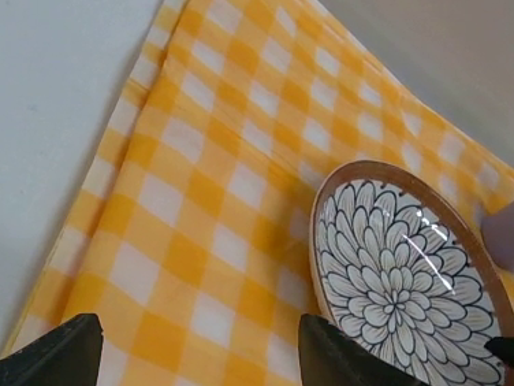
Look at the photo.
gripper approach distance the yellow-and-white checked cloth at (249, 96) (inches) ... 10.2
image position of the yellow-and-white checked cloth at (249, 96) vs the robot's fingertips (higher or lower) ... higher
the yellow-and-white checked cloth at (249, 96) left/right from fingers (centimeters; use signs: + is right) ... +2.3
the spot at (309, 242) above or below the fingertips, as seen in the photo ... above
